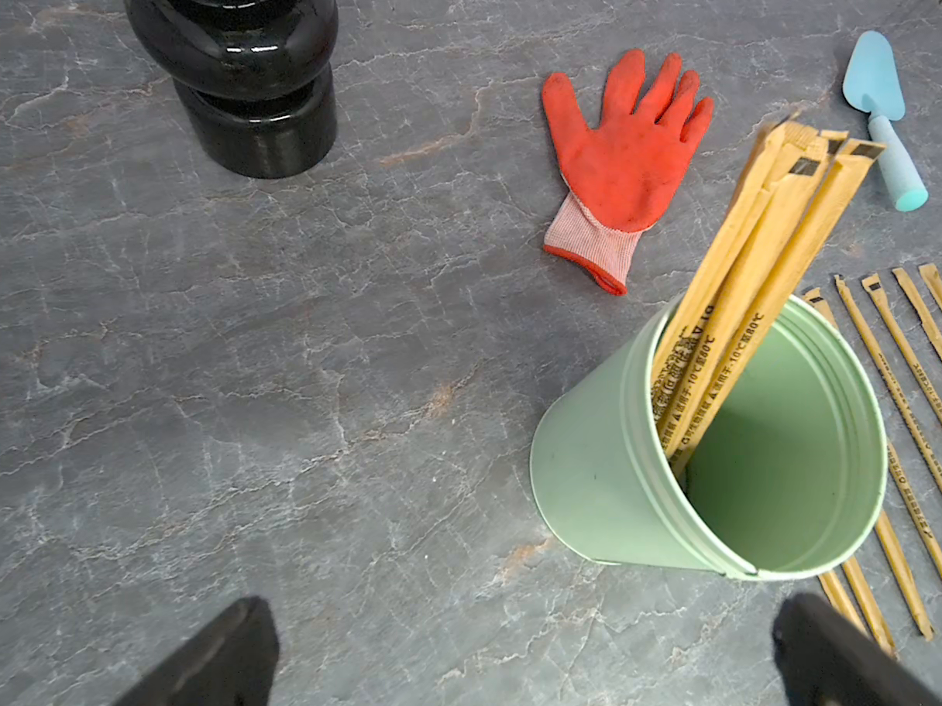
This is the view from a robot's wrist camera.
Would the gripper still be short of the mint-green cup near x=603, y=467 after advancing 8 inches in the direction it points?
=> Nope
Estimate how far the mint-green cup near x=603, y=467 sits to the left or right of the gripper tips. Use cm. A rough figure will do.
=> Right by 4 centimeters
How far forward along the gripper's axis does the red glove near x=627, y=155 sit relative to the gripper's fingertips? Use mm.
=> 366 millimeters
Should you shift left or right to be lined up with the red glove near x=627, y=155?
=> Right
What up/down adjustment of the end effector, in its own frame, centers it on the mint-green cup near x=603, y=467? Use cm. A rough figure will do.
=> Down by 6 centimeters
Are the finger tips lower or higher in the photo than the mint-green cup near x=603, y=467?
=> Lower
